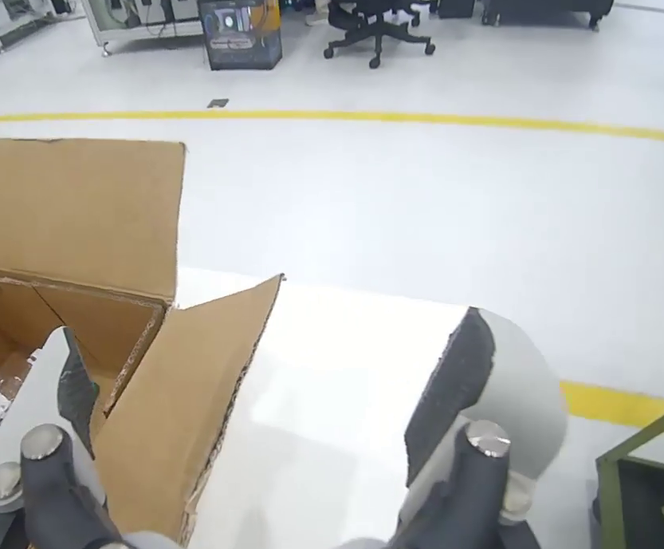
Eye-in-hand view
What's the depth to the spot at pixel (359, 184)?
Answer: 170.5 cm.
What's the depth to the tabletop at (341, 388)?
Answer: 40.3 cm.
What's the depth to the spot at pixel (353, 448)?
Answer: 36.1 cm.
